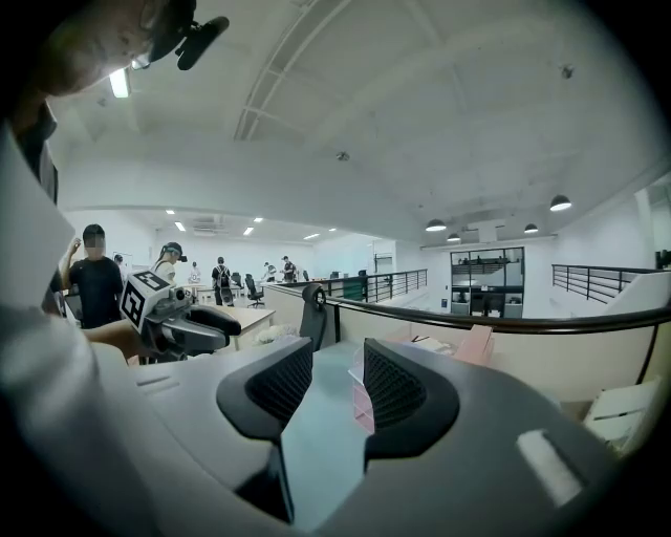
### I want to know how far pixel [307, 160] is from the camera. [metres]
2.78 metres

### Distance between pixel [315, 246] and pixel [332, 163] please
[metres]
3.48 metres

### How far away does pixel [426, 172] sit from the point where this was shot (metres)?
3.13 metres

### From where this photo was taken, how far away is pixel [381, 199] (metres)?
4.00 metres

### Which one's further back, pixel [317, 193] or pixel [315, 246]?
pixel [315, 246]

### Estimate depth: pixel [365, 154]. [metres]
2.78 metres

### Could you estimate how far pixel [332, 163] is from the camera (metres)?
3.09 metres

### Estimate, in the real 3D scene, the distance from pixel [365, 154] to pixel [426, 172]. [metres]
1.56 metres

